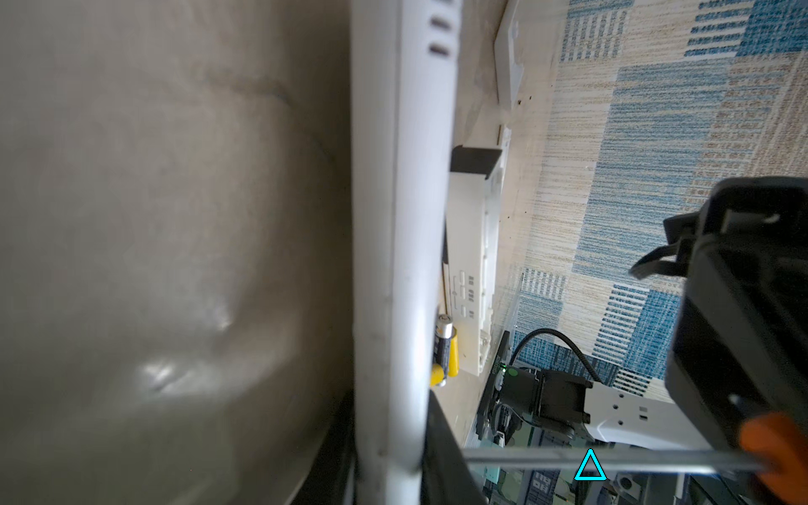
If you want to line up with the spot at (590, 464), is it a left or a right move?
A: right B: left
A
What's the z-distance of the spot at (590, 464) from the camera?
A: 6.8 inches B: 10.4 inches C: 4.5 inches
C
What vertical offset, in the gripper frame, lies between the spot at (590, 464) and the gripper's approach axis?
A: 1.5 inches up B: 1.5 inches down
B
